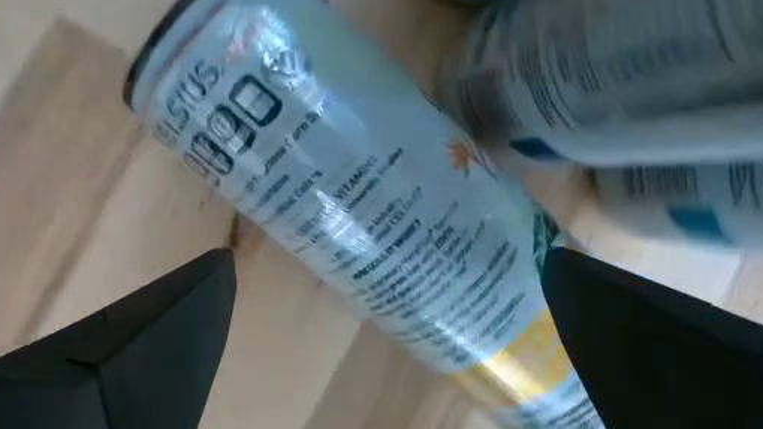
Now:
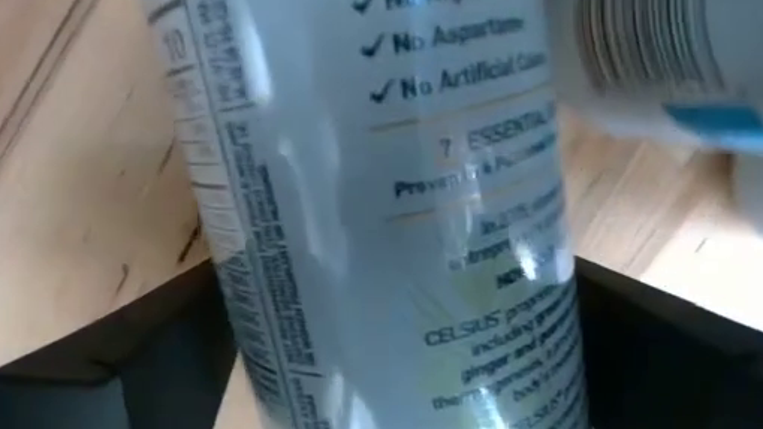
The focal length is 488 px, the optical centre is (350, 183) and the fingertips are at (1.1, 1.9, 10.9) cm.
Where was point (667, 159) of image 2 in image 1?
[551, 180]
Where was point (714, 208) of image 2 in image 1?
[591, 212]
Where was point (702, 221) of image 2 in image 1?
[585, 222]
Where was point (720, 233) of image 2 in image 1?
[598, 229]
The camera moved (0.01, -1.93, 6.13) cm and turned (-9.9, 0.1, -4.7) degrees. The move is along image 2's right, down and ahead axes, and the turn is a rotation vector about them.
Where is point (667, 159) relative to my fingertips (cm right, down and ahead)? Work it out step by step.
In image 1: (551, 180)
Lens distortion: small
Without the rotation = (551, 180) rotated by (9.9, -0.1, 4.7) degrees = (556, 112)
Parallax in x = 556 - 667 = -111 px
Pixels from centre = 556 - 350 = 206 px
Depth = (focal length × move right - pixels from centre × move ahead) / parallax = (488 × 0.01 - 206 × 6.13) / (-111) = (4.88 - 1262.78) / (-111) = -1257.9 / (-111) = 11.3 cm
Right of the camera = (x - centre x) × depth / focal length = (667 - 350) × 11.3 / 488 = 7.3 cm
Down from the camera = (y - centre y) × depth / focal length = (159 - 183) × 11.3 / 488 = -0.6 cm
From the fingertips = (right, down, depth) - fingertips = (7.3, -0.6, 11.3) - (1.1, 1.9, 10.9) = (6.2, -2.5, 0.4) cm
Would the fingertips close on that exact spot? no
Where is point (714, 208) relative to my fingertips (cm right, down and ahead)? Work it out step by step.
In image 1: (591, 212)
Lens distortion: small
Without the rotation = (591, 212) rotated by (9.9, -0.1, 4.7) degrees = (591, 147)
Parallax in x = 591 - 714 = -123 px
Pixels from centre = 591 - 350 = 241 px
Depth = (focal length × move right - pixels from centre × move ahead) / parallax = (488 × 0.01 - 241 × 6.13) / (-123) = (4.88 - 1477.33) / (-123) = -1472.45 / (-123) = 12.0 cm
Right of the camera = (x - centre x) × depth / focal length = (714 - 350) × 12.0 / 488 = 9.0 cm
Down from the camera = (y - centre y) × depth / focal length = (208 - 183) × 12.0 / 488 = 0.6 cm
From the fingertips = (right, down, depth) - fingertips = (9.0, 0.6, 12.0) - (1.1, 1.9, 10.9) = (7.9, -1.3, 1.1) cm
Would the fingertips close on that exact spot? no
